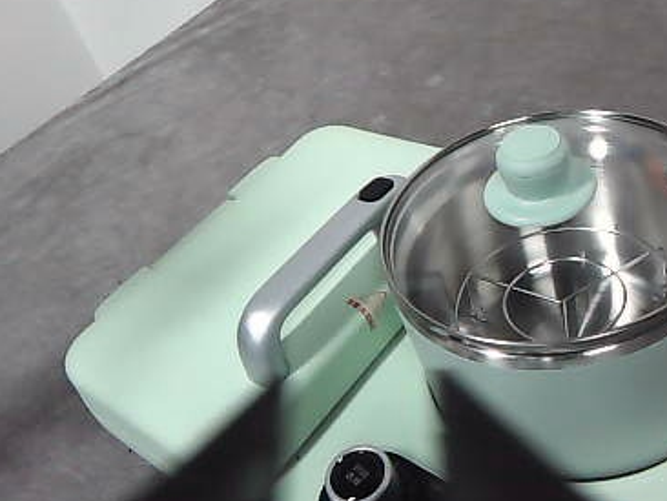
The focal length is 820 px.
**Where along the depth axis is point (660, 383), counting from the camera in centimeters?**
about 33.3 centimetres

**how far is it point (660, 383) to point (24, 153)
Answer in centimeters.**
about 77.6 centimetres

**Next: point (596, 62) or point (285, 277), which is closer to the camera?**
point (285, 277)

**How much distance separates the camera from point (24, 153) in centimeters?**
about 92.4 centimetres

